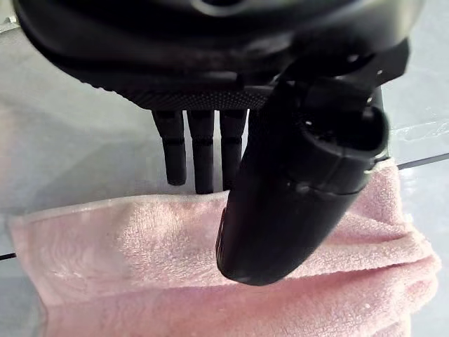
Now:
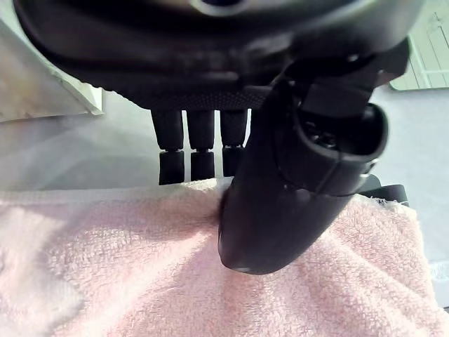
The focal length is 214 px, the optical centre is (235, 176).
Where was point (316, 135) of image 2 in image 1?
on the gripper
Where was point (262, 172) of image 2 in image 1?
on the gripper
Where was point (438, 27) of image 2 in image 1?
out of view
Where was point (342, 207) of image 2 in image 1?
on the gripper
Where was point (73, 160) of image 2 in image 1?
hidden
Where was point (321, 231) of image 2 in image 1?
on the gripper
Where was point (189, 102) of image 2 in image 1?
on the gripper
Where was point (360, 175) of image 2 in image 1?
on the gripper
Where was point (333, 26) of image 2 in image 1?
on the gripper
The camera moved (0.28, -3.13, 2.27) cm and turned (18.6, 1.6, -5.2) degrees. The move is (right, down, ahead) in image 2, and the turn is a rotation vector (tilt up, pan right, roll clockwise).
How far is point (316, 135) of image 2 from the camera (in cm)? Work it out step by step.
Same point in image 1: it moves with the camera, so can't triangulate
Depth ≈ 5.3 cm
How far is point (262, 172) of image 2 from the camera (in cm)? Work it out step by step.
Same point in image 1: it moves with the camera, so can't triangulate
Depth ≈ 6.3 cm
